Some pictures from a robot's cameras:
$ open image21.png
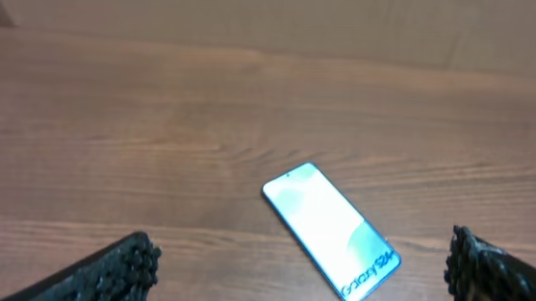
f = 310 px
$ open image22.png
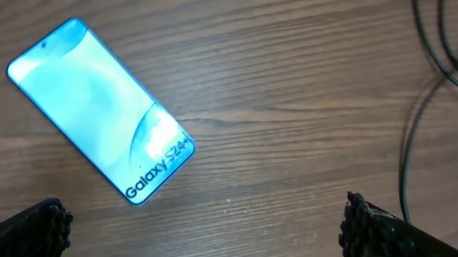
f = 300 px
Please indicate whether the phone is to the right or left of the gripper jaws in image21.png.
Right

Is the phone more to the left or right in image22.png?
Left

